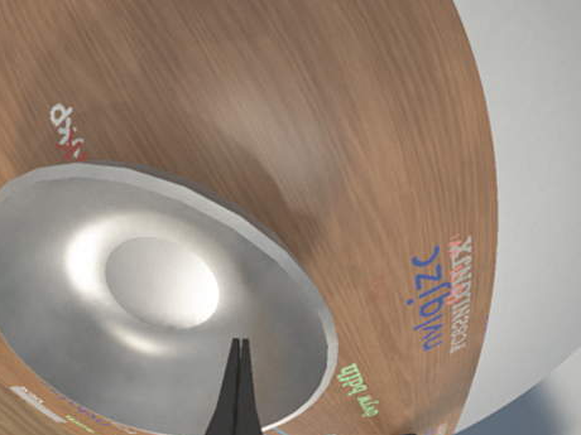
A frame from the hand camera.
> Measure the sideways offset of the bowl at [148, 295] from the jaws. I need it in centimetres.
Left 4.5 cm.
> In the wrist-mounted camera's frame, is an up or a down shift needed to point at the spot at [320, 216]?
Up.
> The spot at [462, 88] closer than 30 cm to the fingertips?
Yes.
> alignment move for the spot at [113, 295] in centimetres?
Left 6.5 cm, up 0.5 cm.
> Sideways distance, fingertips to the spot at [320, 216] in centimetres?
Right 3.1 cm.
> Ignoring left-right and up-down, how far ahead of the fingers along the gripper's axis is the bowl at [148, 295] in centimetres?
2.2 cm.
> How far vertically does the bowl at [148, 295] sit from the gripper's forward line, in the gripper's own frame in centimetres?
Up 0.6 cm.
